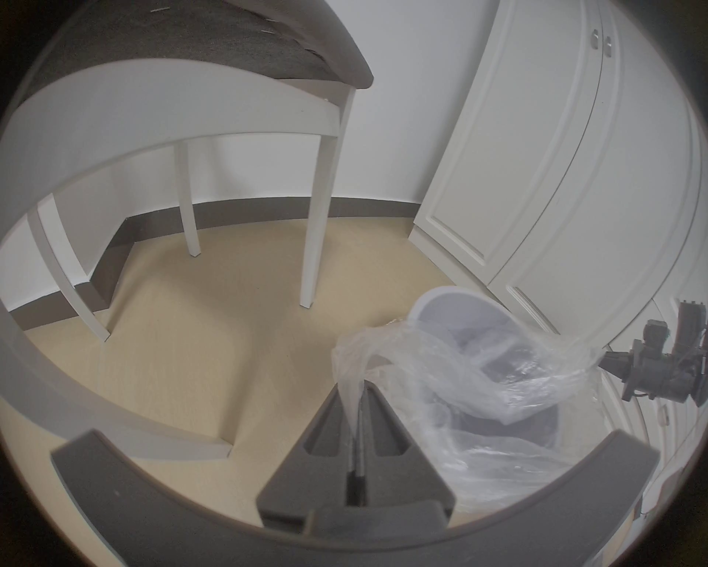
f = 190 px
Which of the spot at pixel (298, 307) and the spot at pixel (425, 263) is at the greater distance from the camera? spot at pixel (425, 263)
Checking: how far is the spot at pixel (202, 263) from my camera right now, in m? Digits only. 0.44
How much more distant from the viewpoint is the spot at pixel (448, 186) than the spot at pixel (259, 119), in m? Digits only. 0.52
